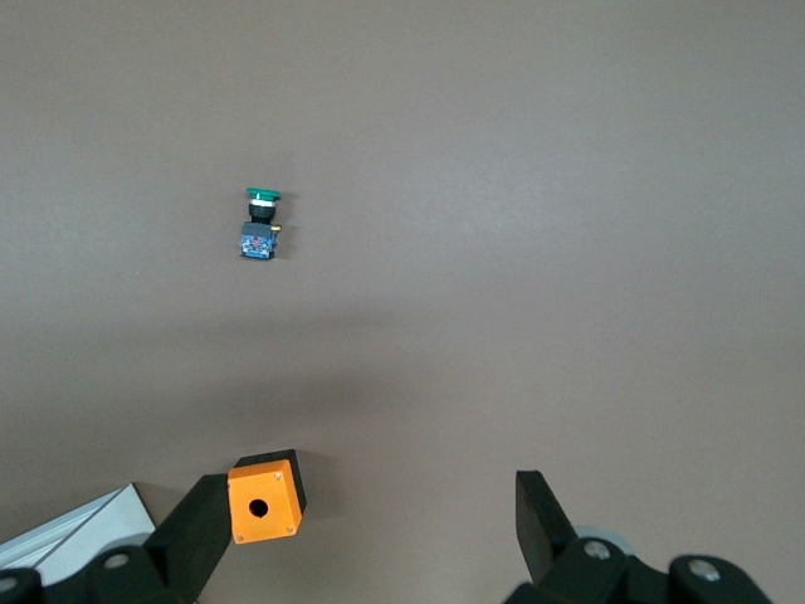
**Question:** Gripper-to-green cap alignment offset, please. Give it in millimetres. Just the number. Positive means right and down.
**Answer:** (-150, -137)

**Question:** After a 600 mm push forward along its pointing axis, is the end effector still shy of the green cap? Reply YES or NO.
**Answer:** NO.

